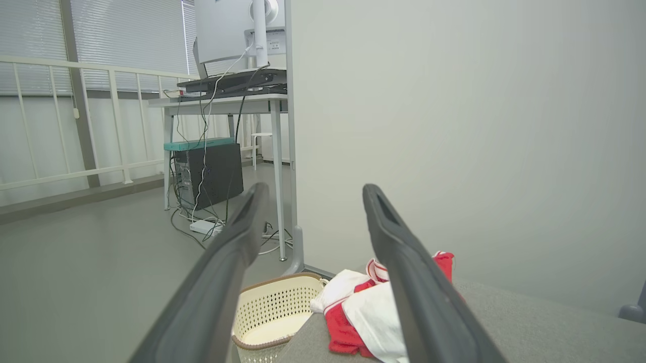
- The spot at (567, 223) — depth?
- 56.3 cm.
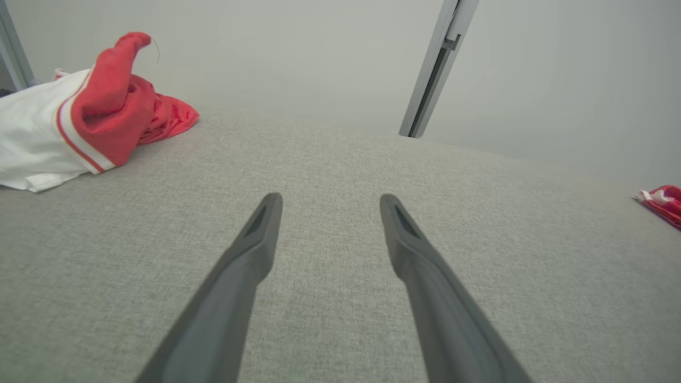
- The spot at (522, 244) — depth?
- 23.3 cm.
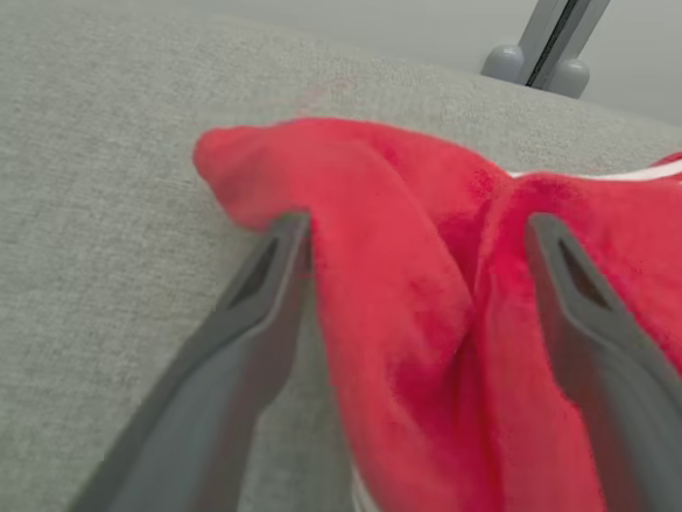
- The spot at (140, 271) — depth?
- 16.5 cm.
